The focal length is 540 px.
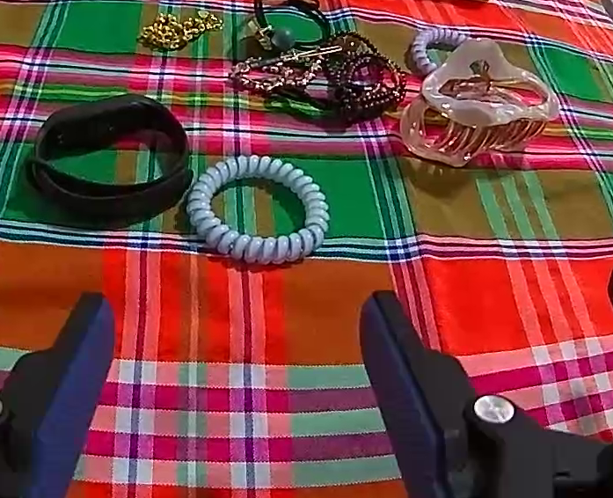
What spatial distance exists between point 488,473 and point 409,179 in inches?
7.03

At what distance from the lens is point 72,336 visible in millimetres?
98

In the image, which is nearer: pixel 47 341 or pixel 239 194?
pixel 47 341

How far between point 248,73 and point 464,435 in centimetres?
21.9

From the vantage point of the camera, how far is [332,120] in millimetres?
254

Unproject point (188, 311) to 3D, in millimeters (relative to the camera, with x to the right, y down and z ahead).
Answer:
(-40, 22, 184)

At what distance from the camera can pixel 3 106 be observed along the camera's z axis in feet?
0.71

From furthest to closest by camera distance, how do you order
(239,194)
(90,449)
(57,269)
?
(239,194), (57,269), (90,449)

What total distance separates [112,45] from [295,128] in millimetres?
105

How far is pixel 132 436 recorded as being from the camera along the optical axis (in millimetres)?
158

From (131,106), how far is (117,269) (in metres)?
0.07

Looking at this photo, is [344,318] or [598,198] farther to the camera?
[598,198]

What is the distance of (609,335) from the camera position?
0.22m

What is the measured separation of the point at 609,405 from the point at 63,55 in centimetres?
30.3

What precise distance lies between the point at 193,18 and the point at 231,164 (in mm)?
112

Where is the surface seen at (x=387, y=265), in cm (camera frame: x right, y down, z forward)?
(3.2, 0.7, 21.4)

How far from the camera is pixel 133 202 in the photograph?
19.4 cm

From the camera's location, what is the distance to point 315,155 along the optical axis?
23.8 centimetres

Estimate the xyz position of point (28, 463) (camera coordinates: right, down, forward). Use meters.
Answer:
(-0.040, 0.034, 0.069)

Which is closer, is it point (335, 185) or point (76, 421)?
point (76, 421)

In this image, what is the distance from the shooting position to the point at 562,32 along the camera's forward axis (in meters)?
0.35

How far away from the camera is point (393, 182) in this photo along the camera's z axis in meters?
0.24

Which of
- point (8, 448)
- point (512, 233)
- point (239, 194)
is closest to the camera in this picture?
point (8, 448)
